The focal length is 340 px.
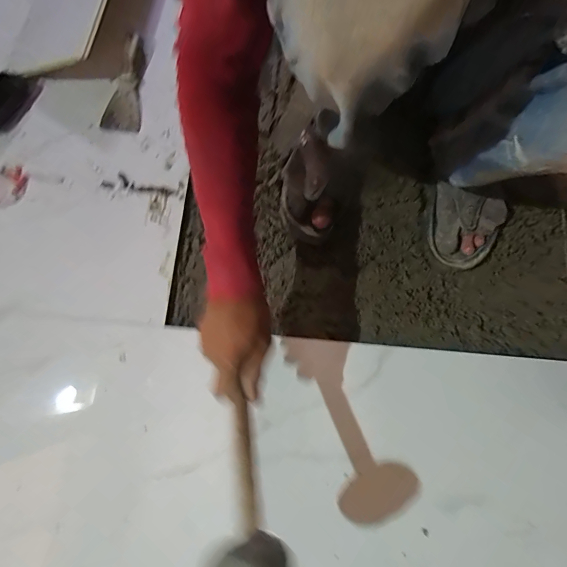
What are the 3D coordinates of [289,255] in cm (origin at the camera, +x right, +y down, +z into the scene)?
(0.9, -4.4, 54.6)

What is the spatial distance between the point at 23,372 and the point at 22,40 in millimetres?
617

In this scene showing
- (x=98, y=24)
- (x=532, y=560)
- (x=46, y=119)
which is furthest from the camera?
(x=46, y=119)

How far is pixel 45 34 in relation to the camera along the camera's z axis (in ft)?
2.296

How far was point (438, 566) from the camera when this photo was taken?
438 millimetres

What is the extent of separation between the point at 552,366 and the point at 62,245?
769mm

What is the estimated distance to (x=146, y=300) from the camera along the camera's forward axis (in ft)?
1.726

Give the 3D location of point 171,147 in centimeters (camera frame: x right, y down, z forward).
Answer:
(-19.3, -23.4, 58.2)

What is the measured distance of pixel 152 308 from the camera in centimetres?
52.5

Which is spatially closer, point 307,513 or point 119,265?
point 307,513

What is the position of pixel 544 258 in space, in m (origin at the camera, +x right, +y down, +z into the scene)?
(0.410, -0.039, 0.533)

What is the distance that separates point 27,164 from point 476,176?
2.300ft

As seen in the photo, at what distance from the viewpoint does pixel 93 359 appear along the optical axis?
49.2cm

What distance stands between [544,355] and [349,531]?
37.3cm

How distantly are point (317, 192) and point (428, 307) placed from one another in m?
0.244

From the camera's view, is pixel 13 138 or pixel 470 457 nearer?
pixel 470 457

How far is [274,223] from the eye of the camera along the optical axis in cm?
55.1

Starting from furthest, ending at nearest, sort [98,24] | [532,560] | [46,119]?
[46,119]
[98,24]
[532,560]

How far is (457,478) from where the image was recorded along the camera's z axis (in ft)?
1.530

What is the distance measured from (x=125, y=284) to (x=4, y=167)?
1.045 feet

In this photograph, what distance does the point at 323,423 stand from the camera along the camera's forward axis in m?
0.486

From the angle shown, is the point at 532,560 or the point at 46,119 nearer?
the point at 532,560

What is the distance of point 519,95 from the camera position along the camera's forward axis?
28.6cm
